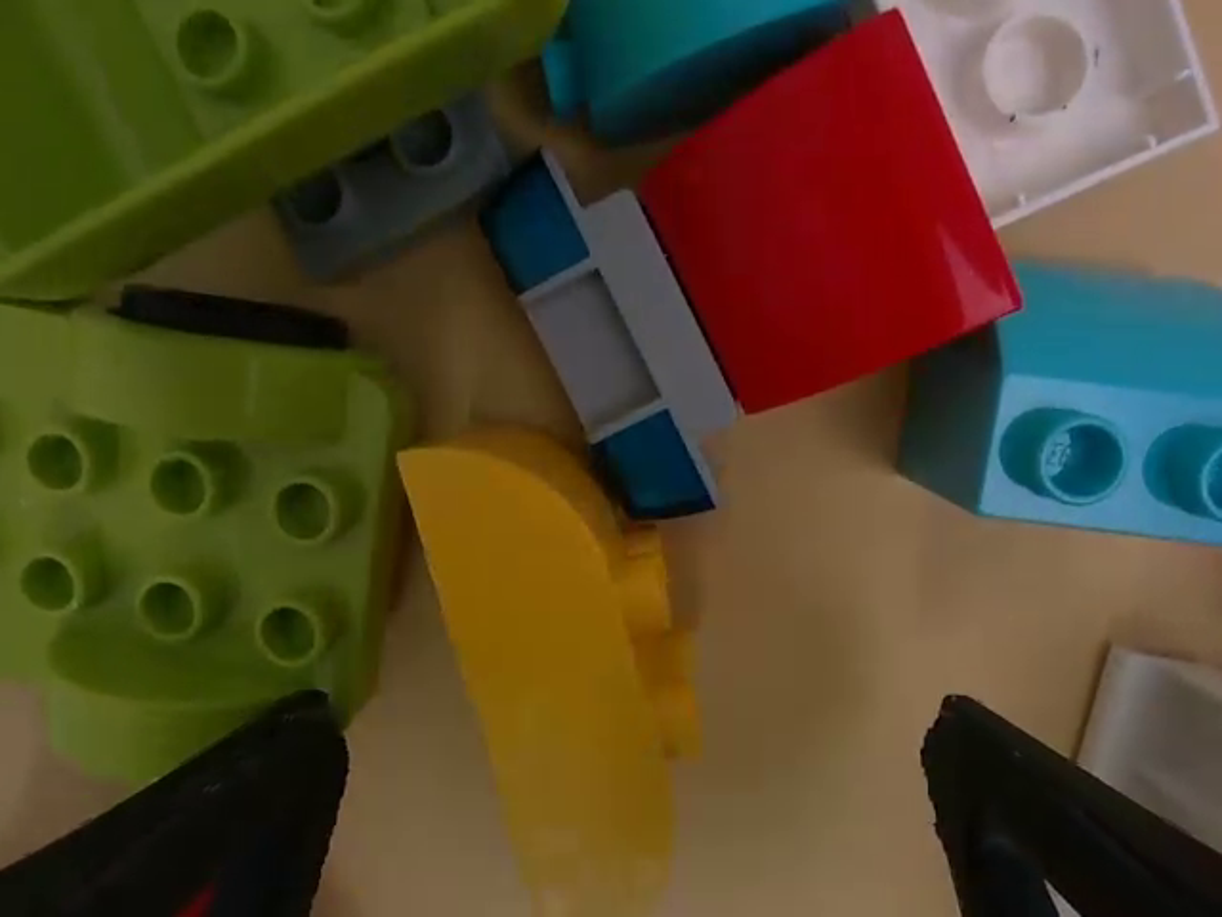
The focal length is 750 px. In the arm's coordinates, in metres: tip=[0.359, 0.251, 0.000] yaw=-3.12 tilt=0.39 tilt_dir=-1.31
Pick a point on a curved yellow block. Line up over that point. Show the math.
Curved yellow block: at (545, 658)
Going straight down, the gripper lands at: (631, 736)
Gap right in the image ≈ -0.009 m
Gap up in the image ≈ 0.015 m
Image right, in the arm's axes = (cos(yaw), sin(yaw)) = (cos(-3.12), sin(-3.12)) = (-1.000, -0.022)
Image up, in the arm's axes = (-sin(yaw), cos(yaw)) = (0.022, -1.000)
Move = gap right × image right + gap up × image up = -0.009 × (-1.000, -0.022) + 0.015 × (0.022, -1.000) = (0.009, -0.015) m
Goal = tip + move = (0.359, 0.251) + (0.009, -0.015) = (0.368, 0.236) m
Length of the move = √(0.009² + (-0.015)²) = 0.017 m
Already lined up (within 0.02 m)? 0.017 < 0.02, so yes
